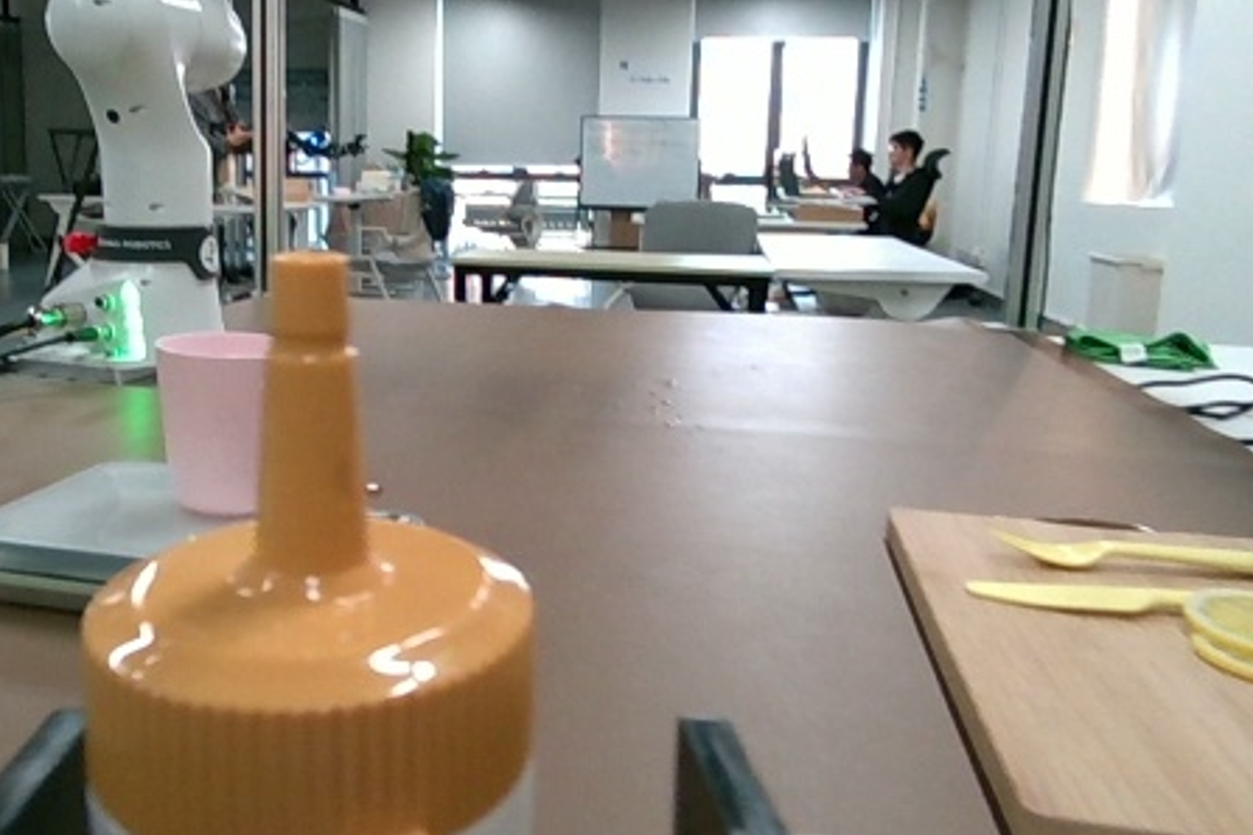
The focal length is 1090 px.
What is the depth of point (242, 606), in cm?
13.0
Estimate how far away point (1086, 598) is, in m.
0.501
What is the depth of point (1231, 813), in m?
0.340
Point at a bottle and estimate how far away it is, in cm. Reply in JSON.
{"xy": [312, 799], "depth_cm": 11.6}
